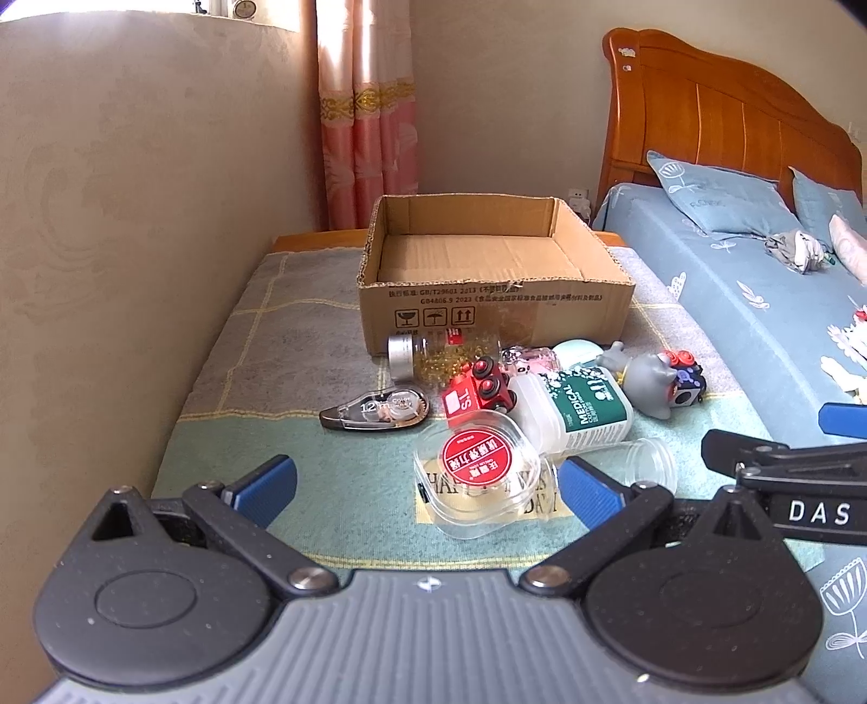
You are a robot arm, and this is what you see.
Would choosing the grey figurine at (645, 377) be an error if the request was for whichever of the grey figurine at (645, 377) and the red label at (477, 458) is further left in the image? yes
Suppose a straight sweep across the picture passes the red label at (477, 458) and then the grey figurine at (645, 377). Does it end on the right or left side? right
